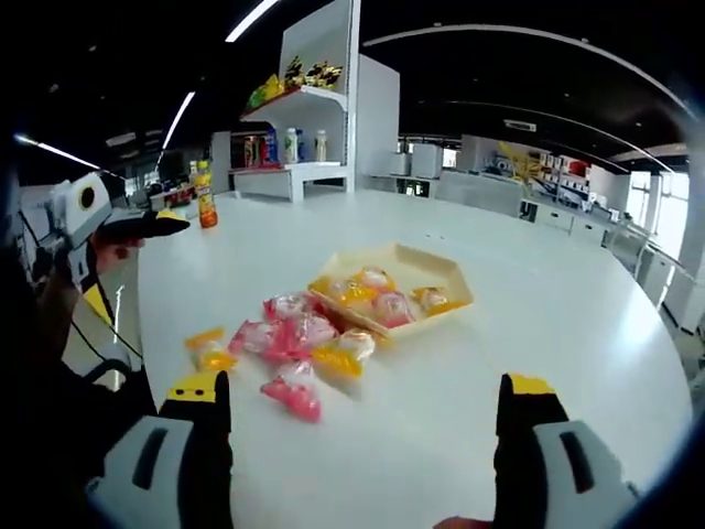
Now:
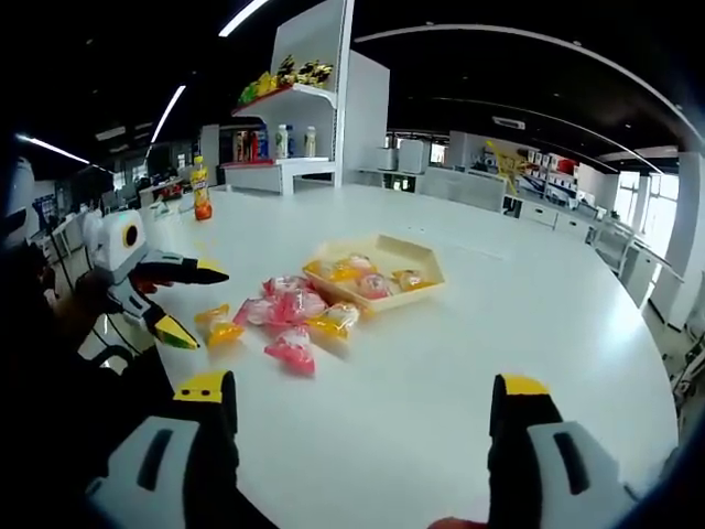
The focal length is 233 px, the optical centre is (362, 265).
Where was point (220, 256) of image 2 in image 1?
[222, 269]
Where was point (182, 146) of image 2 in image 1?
[193, 152]
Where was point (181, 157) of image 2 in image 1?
[193, 163]
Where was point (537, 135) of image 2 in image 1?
[548, 136]
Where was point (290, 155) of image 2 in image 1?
[300, 160]
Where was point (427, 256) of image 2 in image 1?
[452, 270]
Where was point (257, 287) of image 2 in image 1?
[258, 306]
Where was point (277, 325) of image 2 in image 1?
[277, 356]
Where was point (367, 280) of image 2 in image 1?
[384, 300]
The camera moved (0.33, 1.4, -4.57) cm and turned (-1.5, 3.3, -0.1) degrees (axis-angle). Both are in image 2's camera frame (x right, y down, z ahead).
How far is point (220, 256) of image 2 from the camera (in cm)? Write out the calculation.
Match in image 1: (222, 269)
Lens distortion: too large to triangulate
Estimated depth ≈ 40.9 cm
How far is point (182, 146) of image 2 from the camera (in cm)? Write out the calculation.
Match in image 1: (193, 152)
Lens distortion: too large to triangulate
Estimated depth ≈ 424.9 cm
